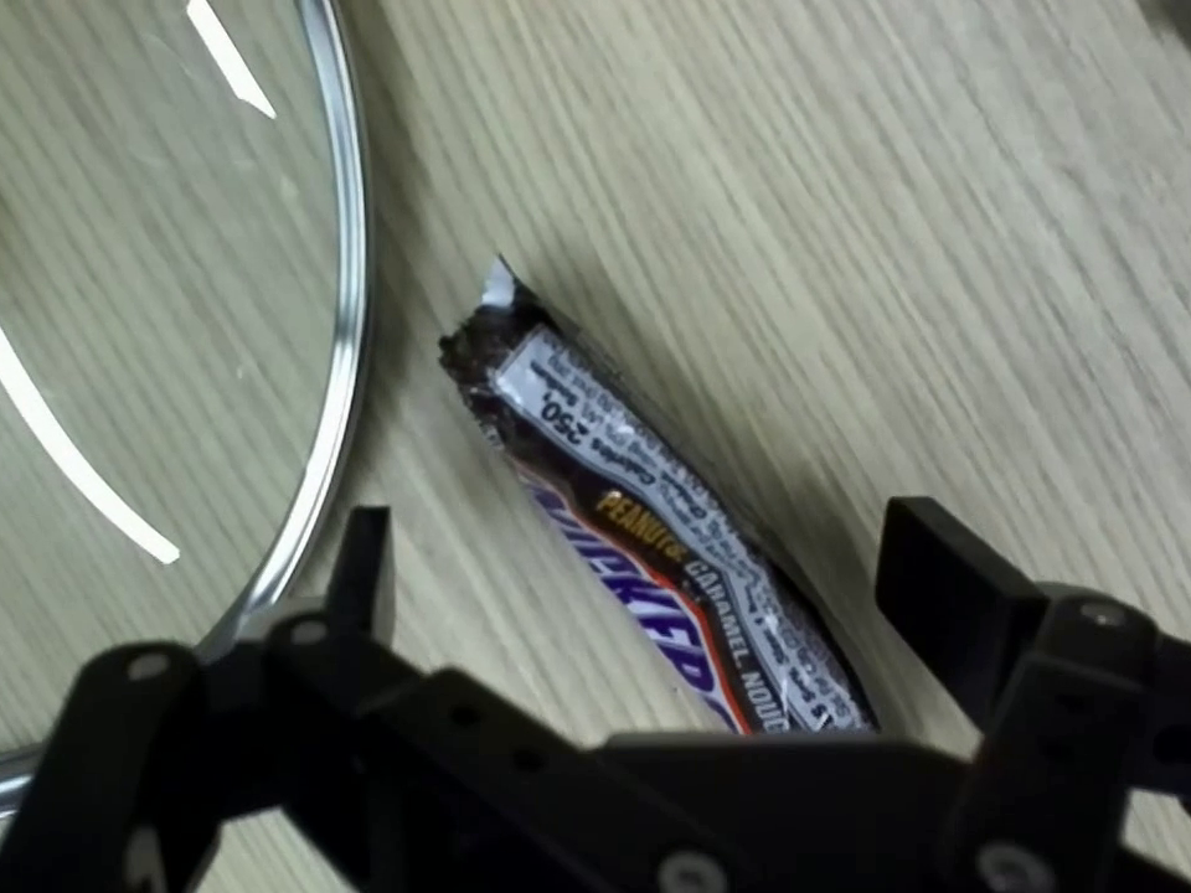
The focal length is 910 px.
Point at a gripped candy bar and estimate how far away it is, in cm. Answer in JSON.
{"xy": [721, 609], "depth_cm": 15.6}
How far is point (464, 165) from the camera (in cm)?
17.9
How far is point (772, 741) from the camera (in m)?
0.097
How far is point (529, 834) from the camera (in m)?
0.076
